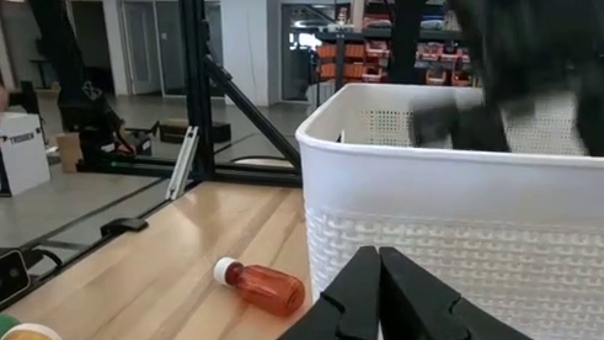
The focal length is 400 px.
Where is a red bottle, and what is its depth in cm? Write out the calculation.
Location: (270, 290)
Endpoints: (251, 303), (265, 268)
Apparent size = √((265 − 251)² + (303 − 268)²) = 38 px
Physical size ≈ 3.8 cm
Depth = focal length × physical size ÷ apparent size = 400 × 3.8 ÷ 38 = 40.0 cm
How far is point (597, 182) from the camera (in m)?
0.13
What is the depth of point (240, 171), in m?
0.79
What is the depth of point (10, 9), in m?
4.31
